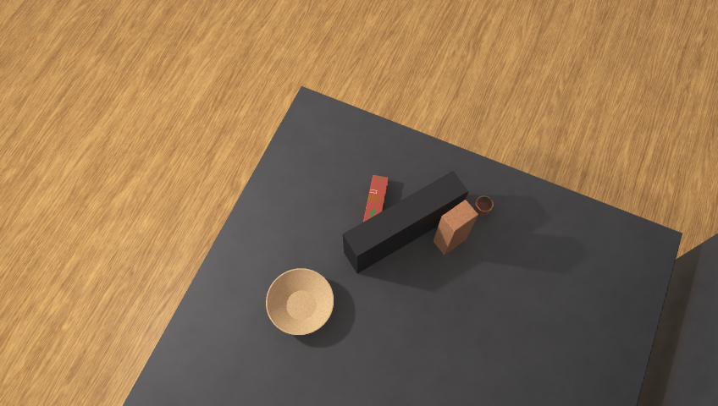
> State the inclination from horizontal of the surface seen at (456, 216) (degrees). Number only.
0
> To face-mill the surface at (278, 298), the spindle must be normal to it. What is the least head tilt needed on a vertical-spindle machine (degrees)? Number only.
44
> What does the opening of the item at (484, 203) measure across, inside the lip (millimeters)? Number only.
28
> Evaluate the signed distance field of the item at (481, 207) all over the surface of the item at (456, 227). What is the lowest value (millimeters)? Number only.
46
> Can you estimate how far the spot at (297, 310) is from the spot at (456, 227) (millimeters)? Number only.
309
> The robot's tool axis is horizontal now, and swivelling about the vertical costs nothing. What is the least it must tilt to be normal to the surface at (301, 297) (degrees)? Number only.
90
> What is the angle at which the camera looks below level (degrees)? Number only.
68
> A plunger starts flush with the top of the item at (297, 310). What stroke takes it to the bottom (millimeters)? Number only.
30
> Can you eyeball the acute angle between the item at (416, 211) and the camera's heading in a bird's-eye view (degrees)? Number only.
58
